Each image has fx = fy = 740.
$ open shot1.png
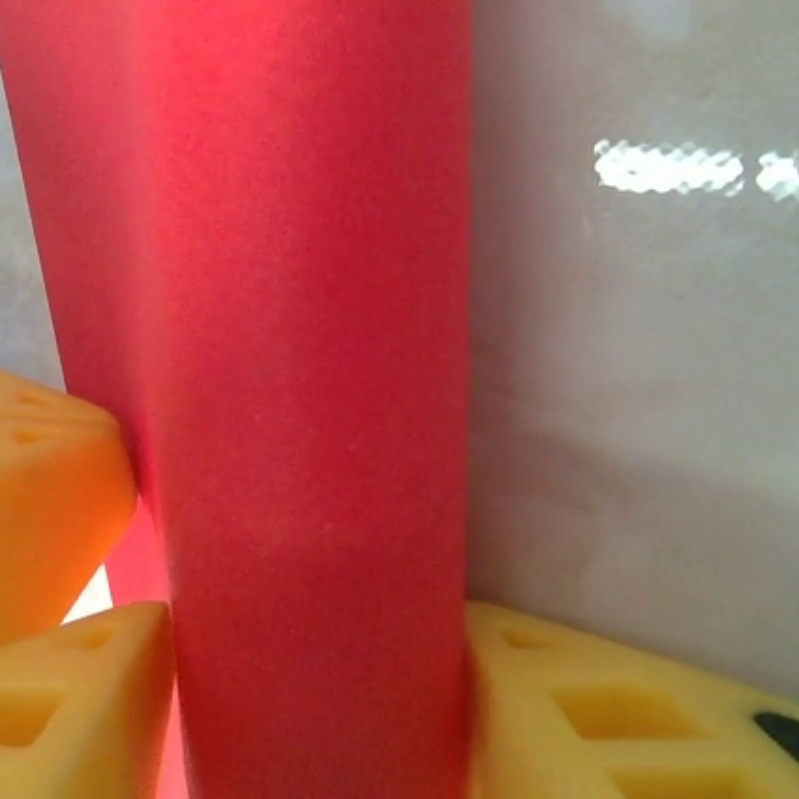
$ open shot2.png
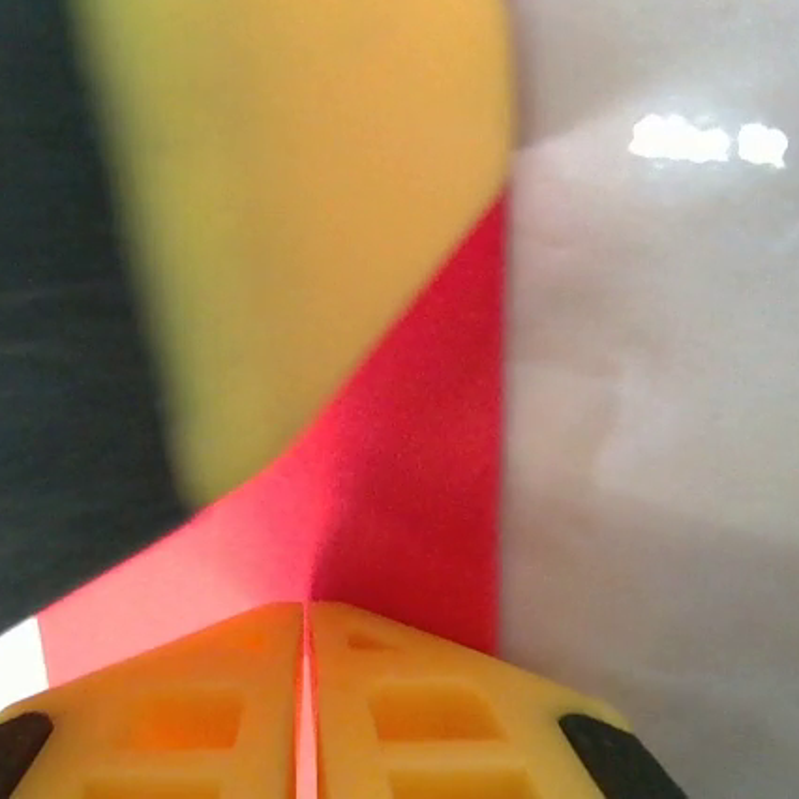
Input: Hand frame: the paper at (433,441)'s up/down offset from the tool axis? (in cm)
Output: 3.2 cm up.
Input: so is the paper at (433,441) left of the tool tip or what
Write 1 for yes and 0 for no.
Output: 0
